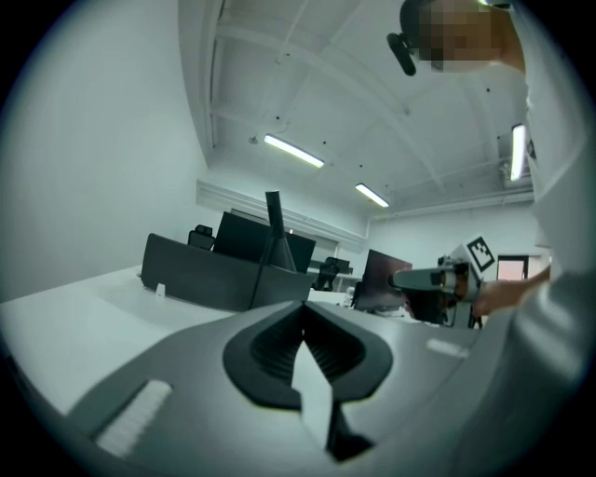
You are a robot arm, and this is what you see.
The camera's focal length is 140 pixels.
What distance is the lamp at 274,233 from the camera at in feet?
The depth is 1.5 feet.
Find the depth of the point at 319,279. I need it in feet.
10.4 feet or so.
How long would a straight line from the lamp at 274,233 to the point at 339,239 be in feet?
Approximately 14.2 feet.
